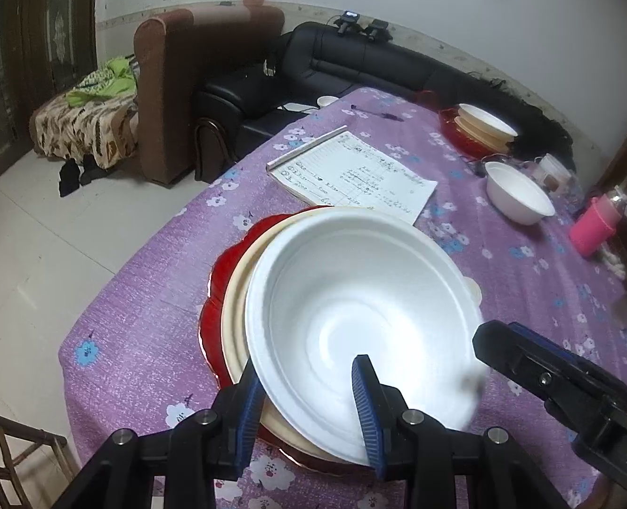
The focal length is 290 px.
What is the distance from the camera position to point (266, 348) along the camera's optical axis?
0.10m

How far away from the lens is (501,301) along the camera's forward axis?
286 mm

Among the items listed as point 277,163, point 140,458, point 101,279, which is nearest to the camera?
point 140,458

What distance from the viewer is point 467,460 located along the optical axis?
0.186 feet

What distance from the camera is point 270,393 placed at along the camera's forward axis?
94 millimetres

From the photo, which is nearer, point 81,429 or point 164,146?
point 81,429

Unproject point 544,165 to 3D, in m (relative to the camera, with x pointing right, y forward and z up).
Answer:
(0.525, 0.486, 0.221)

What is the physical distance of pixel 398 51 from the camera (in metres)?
1.25

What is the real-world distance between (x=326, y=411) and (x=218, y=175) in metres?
1.45

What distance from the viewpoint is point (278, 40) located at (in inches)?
53.72

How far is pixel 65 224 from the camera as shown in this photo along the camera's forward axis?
1.11 metres

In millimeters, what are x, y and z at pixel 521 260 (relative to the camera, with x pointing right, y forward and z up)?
(304, 347, 0)

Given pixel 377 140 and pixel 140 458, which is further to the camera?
pixel 377 140

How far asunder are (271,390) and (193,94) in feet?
4.66

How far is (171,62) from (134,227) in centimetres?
77.0

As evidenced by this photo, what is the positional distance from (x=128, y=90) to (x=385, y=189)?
5.948 feet

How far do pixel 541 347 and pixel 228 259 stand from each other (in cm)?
18.3

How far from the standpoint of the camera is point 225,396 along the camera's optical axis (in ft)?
0.28

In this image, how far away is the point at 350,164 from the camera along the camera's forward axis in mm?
380

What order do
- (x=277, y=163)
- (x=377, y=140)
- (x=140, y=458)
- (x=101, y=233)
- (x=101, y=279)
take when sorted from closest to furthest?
1. (x=140, y=458)
2. (x=277, y=163)
3. (x=377, y=140)
4. (x=101, y=279)
5. (x=101, y=233)

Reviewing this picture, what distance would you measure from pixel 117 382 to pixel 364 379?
0.16 m

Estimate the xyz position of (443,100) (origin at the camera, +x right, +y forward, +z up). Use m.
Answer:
(0.674, 1.263, 0.823)
